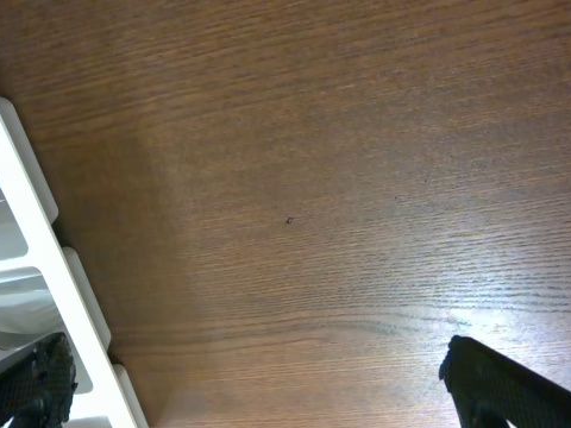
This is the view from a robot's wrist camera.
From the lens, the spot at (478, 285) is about 10 in away.
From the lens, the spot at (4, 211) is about 10 in away.
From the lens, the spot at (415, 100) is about 9 in away.
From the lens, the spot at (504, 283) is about 10 in away.
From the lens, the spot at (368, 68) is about 9 in away.
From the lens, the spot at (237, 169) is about 10 in away.
